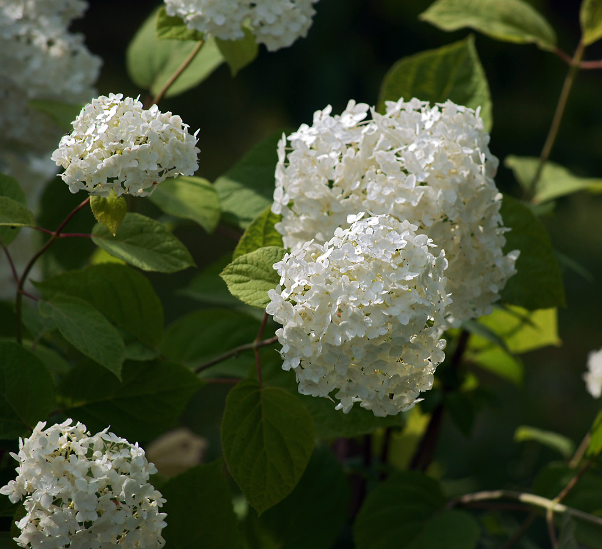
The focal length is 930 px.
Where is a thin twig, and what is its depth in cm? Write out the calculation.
Pixel: (556, 118)
Endpoints: (529, 197), (582, 42)
Size in pixels = √((582 − 529)² + (197 − 42)²) = 164 px
True size ≈ 15.0 cm
Depth = focal length × true size ÷ size in pixels = 930 × 15.0 ÷ 164 = 85.1 cm
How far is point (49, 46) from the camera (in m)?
0.861
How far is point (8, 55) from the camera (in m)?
0.814
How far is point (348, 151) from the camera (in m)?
0.639
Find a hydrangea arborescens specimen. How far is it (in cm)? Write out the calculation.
Pixel: (402, 188)
Endpoints: (282, 137), (517, 252)
Size in pixels = √((517 − 282)² + (252 − 137)²) = 262 px
True size ≈ 18.0 cm
Depth = focal length × true size ÷ size in pixels = 930 × 18.0 ÷ 262 = 63.9 cm
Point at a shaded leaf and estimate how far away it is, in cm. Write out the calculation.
Pixel: (129, 398)
Endpoints: (58, 399), (197, 389)
Size in pixels = √((197 − 58)² + (399 − 389)²) = 139 px
True size ≈ 10.0 cm
Depth = focal length × true size ÷ size in pixels = 930 × 10.0 ÷ 139 = 66.9 cm
